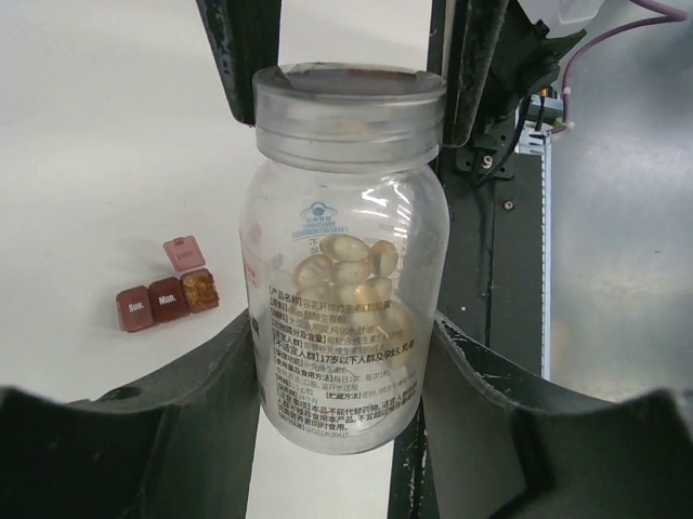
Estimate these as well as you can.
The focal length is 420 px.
Q: Tell me: pixel 133,195 or pixel 678,112, which is nearer the camera?
a: pixel 678,112 b: pixel 133,195
A: b: pixel 133,195
Q: Tell me: pixel 446,378 or pixel 68,145, which is nearer the camera?
a: pixel 446,378 b: pixel 68,145
A: a: pixel 446,378
Q: Tell me how far into the scene pixel 420,496 sits, measured from the camera.
a: 61.6 cm b: 39.5 cm c: 96.0 cm d: 149.5 cm
A: b: 39.5 cm
Q: Report the depth value at pixel 572,360.
a: 62.7 cm b: 44.1 cm
A: b: 44.1 cm
Q: Along the viewing direction, how far away is pixel 59,236?
a: 73.1 cm b: 12.9 cm c: 41.0 cm d: 23.0 cm
A: c: 41.0 cm
